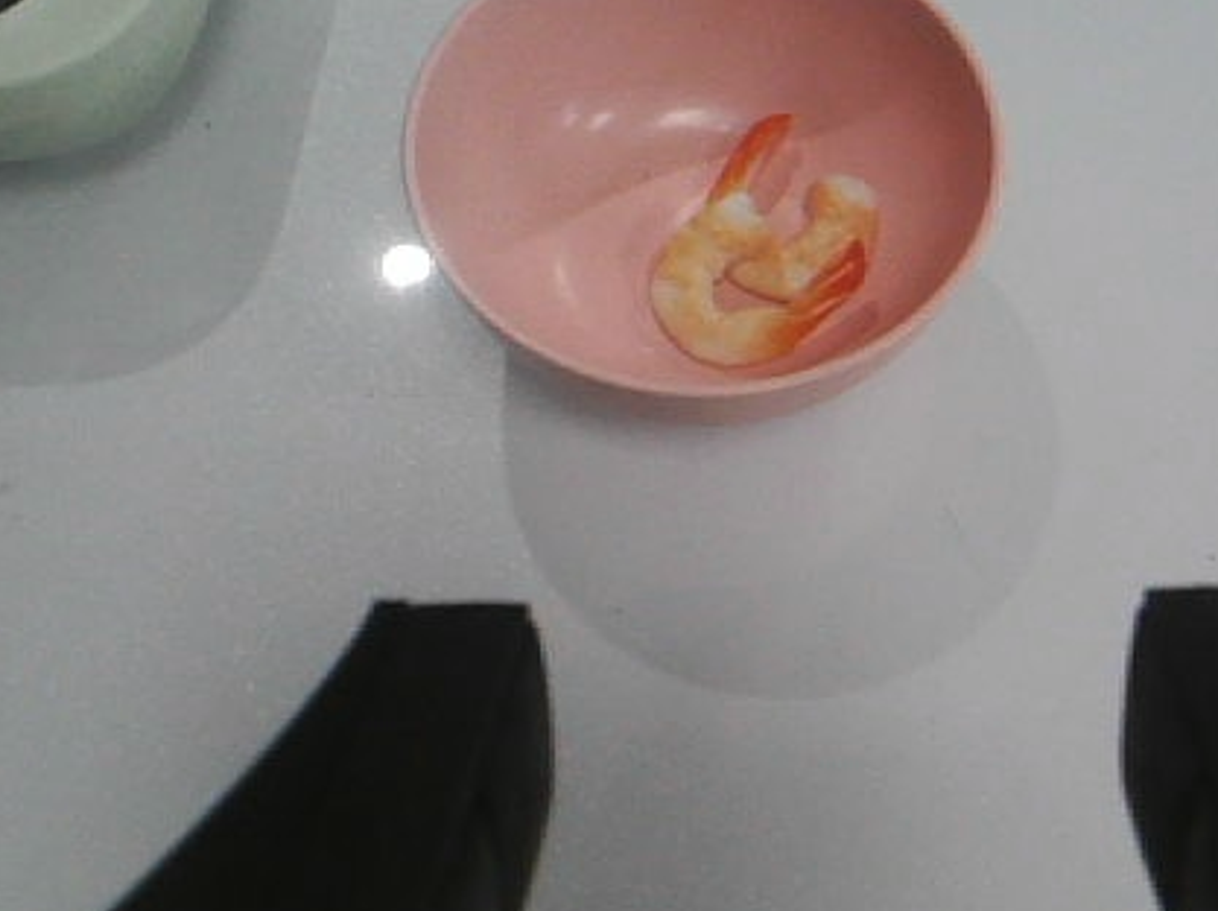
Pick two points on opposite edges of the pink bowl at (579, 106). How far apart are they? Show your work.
True size ≈ 13.1 cm
Opposite edges: (427, 65), (975, 247)
Size in pixels = √((975 - 427)² + (247 - 65)²) = 577 px
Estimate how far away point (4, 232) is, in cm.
36.7
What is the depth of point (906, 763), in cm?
31.3
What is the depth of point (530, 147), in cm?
35.5
